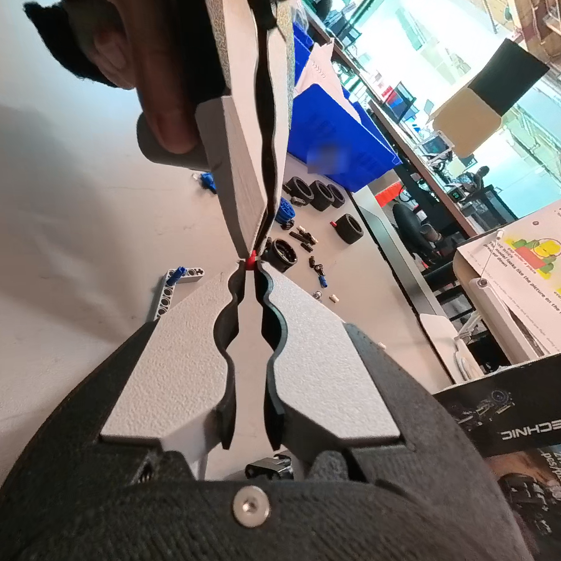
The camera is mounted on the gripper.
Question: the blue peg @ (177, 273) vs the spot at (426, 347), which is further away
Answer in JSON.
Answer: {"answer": "spot at (426, 347)"}

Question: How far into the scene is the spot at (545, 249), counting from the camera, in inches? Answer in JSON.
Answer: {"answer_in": 17.6}

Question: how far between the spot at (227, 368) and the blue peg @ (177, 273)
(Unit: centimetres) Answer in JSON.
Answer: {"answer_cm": 12.5}

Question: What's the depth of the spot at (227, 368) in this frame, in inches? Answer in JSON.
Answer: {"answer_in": 3.0}

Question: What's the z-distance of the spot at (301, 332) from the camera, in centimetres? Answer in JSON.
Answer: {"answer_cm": 9.1}

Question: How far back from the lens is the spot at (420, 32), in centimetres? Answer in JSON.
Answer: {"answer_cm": 508.5}

